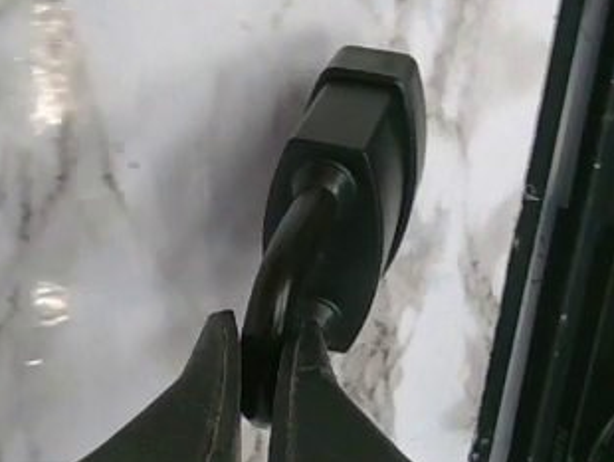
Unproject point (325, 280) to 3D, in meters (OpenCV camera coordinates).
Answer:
(0.004, 0.010, 0.151)

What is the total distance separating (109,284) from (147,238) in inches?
0.55

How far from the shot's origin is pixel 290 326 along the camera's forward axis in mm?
133

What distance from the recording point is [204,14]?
17.9 cm

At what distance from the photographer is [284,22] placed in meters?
0.192

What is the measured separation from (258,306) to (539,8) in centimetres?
15.8

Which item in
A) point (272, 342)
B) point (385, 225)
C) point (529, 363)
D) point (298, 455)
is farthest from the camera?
point (529, 363)

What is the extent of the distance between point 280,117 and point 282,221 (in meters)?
0.062

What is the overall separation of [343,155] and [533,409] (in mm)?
199

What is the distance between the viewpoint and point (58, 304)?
17.8 centimetres

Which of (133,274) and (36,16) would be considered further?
(133,274)

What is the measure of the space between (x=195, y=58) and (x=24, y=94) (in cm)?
4.0

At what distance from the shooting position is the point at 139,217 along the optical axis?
0.603 ft

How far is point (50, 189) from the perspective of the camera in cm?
17.0

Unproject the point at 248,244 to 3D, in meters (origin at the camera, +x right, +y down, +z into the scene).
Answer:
(-0.015, 0.004, 0.204)

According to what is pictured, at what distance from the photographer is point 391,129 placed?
16.3 cm

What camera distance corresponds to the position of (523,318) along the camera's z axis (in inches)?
11.46

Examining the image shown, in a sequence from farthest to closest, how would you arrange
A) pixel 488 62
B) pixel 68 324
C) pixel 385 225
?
pixel 488 62 → pixel 68 324 → pixel 385 225

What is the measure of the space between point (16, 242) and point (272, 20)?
80 millimetres

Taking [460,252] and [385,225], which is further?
[460,252]

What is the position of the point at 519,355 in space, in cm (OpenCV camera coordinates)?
(8.2, 4.8, 29.7)

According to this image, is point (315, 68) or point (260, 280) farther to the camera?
point (315, 68)

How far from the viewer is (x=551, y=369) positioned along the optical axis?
305 mm
